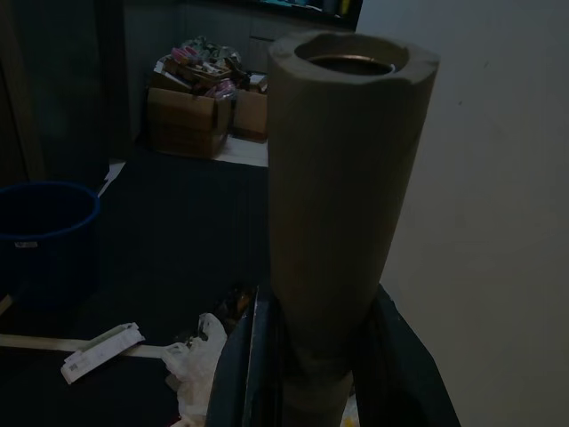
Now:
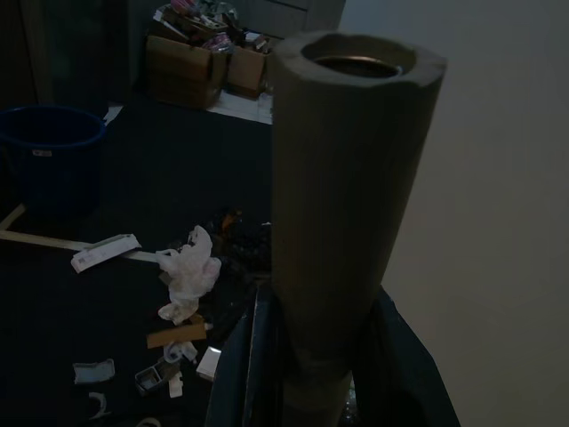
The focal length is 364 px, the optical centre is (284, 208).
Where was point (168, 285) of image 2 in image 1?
[176, 391]
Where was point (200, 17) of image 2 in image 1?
[202, 65]
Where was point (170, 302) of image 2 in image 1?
[179, 418]
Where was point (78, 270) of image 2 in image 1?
[70, 381]
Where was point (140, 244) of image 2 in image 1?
[143, 336]
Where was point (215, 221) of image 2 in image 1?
[229, 300]
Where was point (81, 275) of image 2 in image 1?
[73, 385]
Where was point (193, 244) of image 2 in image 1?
[204, 337]
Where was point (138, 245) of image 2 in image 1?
[140, 337]
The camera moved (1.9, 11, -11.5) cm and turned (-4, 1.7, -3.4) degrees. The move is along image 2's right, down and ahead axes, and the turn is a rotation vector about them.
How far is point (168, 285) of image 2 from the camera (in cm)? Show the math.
In image 1: (176, 391)
Lens distortion: small
Corrected for the turn = (176, 391) rotated by (4, -1.7, 3.4) degrees = (158, 355)
Disparity in y = 355 - 285 = 70 px
Pixels from centre = 355 - 208 = 147 px
Depth = (focal length * move down - pixels from centre * move ahead) / disparity = (364 * 11 - 147 * (-11.5)) / 70 = (4004 - (-1690.5)) / 70 = 5694.5 / 70 = 81.3 cm
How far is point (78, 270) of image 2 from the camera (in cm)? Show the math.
In image 1: (70, 381)
Lens distortion: small
Corrected for the turn = (70, 381) rotated by (4, -1.7, 3.4) degrees = (53, 341)
Disparity in y = 341 - 270 = 71 px
Pixels from centre = 341 - 208 = 133 px
Depth = (focal length * move down - pixels from centre * move ahead) / disparity = (364 * 11 - 133 * (-11.5)) / 71 = (4004 - (-1529.5)) / 71 = 5533.5 / 71 = 77.9 cm
